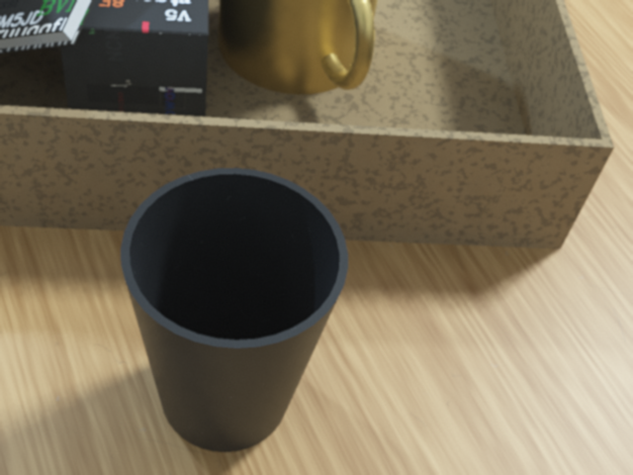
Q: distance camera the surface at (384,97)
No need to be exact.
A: 52 cm.
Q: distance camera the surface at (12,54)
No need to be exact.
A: 51 cm.
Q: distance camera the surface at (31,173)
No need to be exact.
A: 41 cm.
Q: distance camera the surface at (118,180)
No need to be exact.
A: 41 cm.
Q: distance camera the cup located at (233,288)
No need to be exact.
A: 38 cm.
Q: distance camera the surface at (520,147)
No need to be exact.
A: 41 cm.
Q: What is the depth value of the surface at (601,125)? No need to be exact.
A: 42 cm.
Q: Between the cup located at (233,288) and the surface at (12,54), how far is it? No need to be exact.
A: 22 cm.
